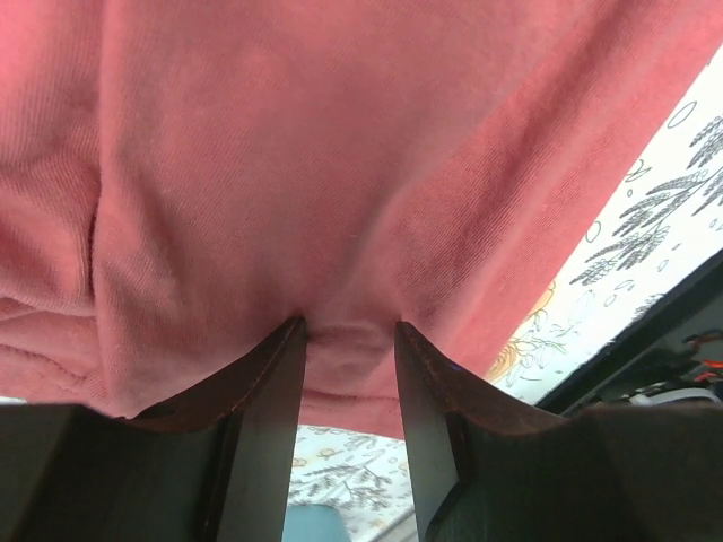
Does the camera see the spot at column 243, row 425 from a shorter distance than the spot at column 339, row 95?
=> Yes.
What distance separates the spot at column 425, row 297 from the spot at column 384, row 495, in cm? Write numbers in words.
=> Nineteen centimetres.
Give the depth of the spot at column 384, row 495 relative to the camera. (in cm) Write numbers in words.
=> Twenty-eight centimetres.
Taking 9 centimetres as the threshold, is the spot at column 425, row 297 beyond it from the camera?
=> Yes.
